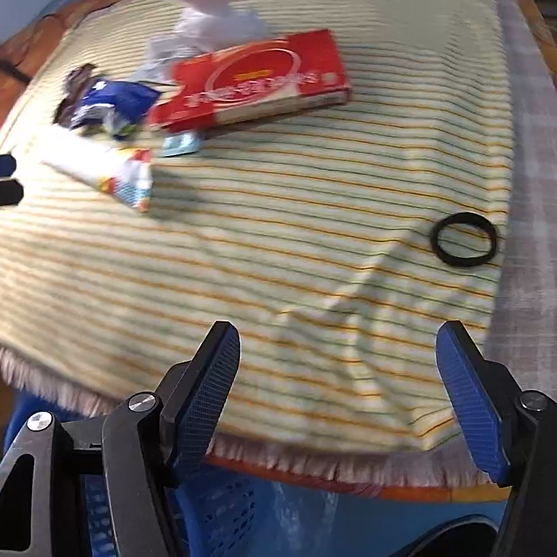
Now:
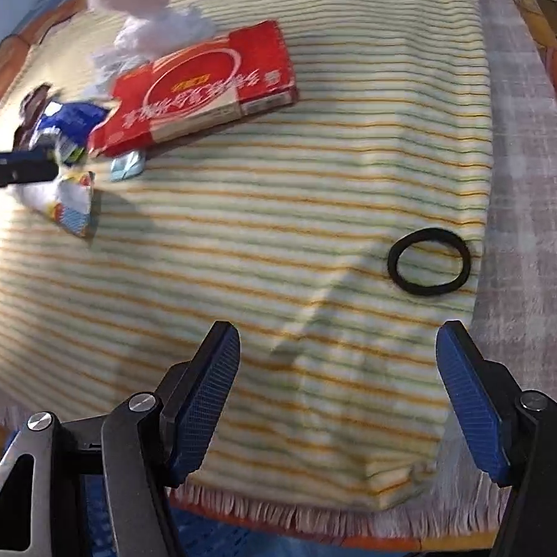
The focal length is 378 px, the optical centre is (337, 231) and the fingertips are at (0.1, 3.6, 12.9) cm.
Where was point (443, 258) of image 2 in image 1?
[474, 238]
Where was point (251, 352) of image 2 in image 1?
[306, 311]
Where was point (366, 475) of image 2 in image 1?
[412, 420]
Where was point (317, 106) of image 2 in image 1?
[366, 107]
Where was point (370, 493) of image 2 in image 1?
[415, 435]
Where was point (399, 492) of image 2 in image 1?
[444, 430]
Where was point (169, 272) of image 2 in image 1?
[227, 239]
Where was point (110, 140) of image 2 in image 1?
[173, 117]
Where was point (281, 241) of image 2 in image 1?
[335, 216]
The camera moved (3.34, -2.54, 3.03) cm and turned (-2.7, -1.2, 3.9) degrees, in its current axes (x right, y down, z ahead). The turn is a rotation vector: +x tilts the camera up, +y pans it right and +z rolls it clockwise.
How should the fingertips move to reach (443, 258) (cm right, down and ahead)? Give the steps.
Same point in image 1: (474, 238)
Lens distortion: small
Corrected for the turn = (474, 238) rotated by (2.7, 1.2, -3.9) degrees = (483, 210)
Parallax in y = 210 - 258 = -48 px
Pixels from centre = 210 - 231 = -21 px
Depth = (focal length · move down - pixels from centre · move ahead) / parallax = (378 · (-2.54) - (-21) · 3.03) / (-48) = (-960.12 - (-63.63)) / (-48) = -896.49 / (-48) = 18.7 cm
Right of the camera ≈ 5.4 cm
Down from the camera ≈ 1.4 cm
From the fingertips = (right, down, depth) - fingertips = (5.4, 1.4, 18.7) - (0.1, 3.6, 12.9) = (5.3, -2.2, 5.8) cm
Between the fingers? no
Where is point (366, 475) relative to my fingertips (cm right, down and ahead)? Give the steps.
Same point in image 1: (412, 420)
Lens distortion: too large to triangulate
Depth ≈ 14.0 cm
Right of the camera ≈ 1.3 cm
Down from the camera ≈ 10.7 cm
From the fingertips = (right, down, depth) - fingertips = (1.3, 10.7, 14.0) - (0.1, 3.6, 12.9) = (1.2, 7.1, 1.1) cm
Between the fingers? no
